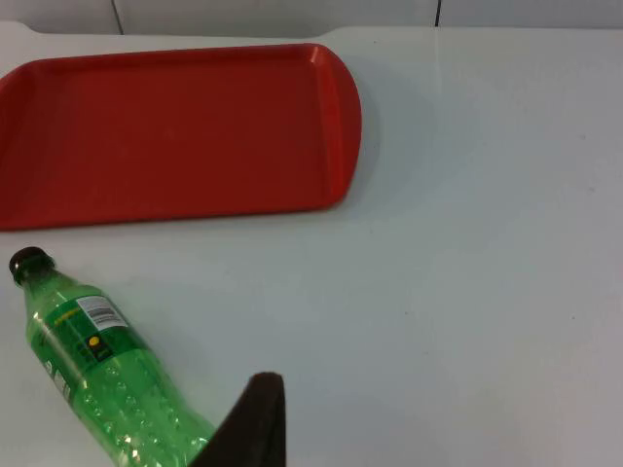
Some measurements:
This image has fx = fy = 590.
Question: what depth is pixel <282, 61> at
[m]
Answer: 0.669 m

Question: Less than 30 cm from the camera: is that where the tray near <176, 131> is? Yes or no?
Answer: no

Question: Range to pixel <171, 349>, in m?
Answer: 0.444 m

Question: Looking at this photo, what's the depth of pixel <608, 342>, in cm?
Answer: 43.2 cm

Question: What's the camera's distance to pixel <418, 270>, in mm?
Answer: 480 mm

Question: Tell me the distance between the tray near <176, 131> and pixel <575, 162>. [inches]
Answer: 15.1 in

